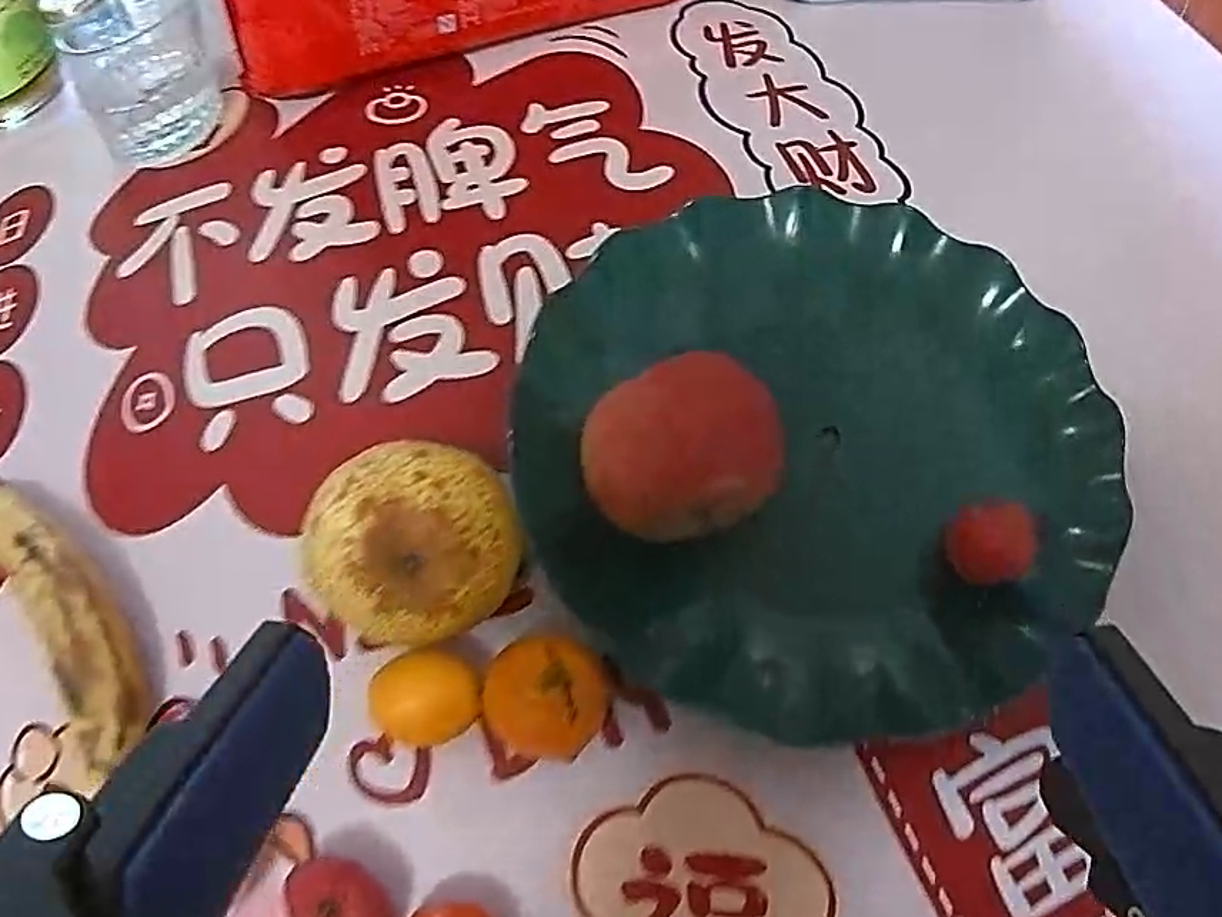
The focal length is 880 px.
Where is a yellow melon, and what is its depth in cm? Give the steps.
Pixel: (414, 546)
Opposite edges: (411, 440), (411, 647)
Span in pixels = 647 − 440 = 207 px
Actual span ≈ 6.5 cm
Depth = focal length × actual span ÷ span in pixels = 880 × 6.5 ÷ 207 = 27.6 cm
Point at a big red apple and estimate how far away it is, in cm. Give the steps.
Pixel: (681, 442)
Opposite edges: (582, 481), (779, 416)
Span in pixels = √((779 − 582)² + (481 − 416)²) = 207 px
Actual span ≈ 6.8 cm
Depth = focal length × actual span ÷ span in pixels = 880 × 6.8 ÷ 207 = 28.9 cm
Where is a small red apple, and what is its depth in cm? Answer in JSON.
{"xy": [339, 906], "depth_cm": 20.9}
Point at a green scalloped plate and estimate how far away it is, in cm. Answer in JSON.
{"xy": [914, 332], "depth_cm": 36.5}
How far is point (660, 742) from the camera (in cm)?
27.4
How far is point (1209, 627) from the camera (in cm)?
30.5
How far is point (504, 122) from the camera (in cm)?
44.4
